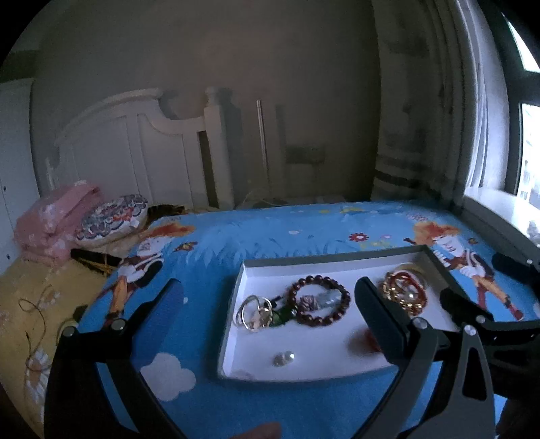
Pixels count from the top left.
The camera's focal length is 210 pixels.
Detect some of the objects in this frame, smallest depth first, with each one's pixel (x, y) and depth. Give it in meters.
1. white tray: [292, 351]; 0.187 m
2. dark red bead bracelet: [302, 317]; 0.218 m
3. silver bangle: [267, 306]; 0.227 m
4. patterned pillow: [110, 222]; 0.596 m
5. white wooden headboard: [123, 143]; 0.839 m

